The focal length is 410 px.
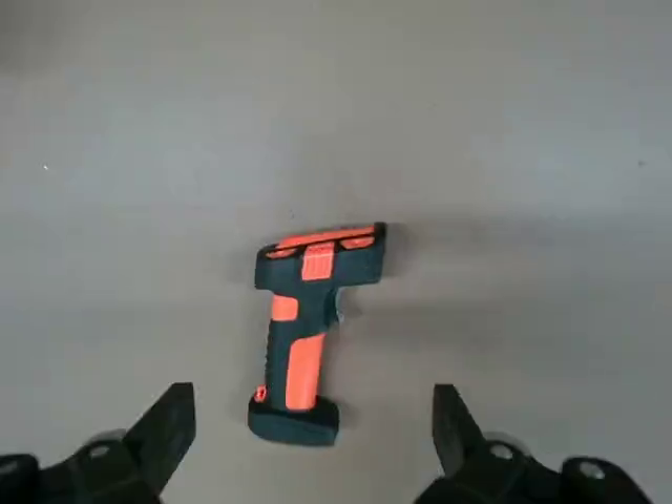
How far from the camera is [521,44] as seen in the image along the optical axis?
1.080ft

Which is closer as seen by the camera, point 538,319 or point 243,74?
point 243,74

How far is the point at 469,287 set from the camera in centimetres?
35.6

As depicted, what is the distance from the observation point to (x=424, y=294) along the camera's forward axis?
358 mm

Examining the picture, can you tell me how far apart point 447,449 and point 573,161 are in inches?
12.25

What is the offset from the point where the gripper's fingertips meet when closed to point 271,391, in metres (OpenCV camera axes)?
(-0.047, 0.060, 0.182)

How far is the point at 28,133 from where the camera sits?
0.342 m

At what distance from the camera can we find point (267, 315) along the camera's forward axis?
362 millimetres

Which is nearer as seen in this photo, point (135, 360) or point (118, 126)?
point (118, 126)

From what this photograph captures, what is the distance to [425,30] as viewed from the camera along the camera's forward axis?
329 mm

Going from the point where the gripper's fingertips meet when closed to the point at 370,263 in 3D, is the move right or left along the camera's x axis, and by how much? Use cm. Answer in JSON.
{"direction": "right", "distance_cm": 3.1}

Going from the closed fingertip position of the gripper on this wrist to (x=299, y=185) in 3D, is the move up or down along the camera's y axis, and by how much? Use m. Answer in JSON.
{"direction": "up", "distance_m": 0.112}

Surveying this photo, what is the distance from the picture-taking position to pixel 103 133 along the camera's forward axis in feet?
1.122

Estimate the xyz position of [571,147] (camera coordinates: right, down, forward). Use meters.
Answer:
(0.197, -0.093, 0.340)

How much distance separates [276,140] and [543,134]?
0.733 ft

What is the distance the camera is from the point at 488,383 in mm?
367

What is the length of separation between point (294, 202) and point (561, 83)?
24.2 cm

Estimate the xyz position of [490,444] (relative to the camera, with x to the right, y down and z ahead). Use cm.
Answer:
(3.7, 4.6, 9.9)

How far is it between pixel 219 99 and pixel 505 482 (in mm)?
337

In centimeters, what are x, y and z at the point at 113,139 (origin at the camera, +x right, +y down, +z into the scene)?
(-19.0, -10.1, 34.2)

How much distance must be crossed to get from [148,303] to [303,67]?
0.800ft

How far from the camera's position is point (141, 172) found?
13.62 inches

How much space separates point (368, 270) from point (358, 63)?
173 millimetres

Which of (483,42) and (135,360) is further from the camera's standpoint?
(135,360)

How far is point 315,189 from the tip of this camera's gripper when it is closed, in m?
0.220
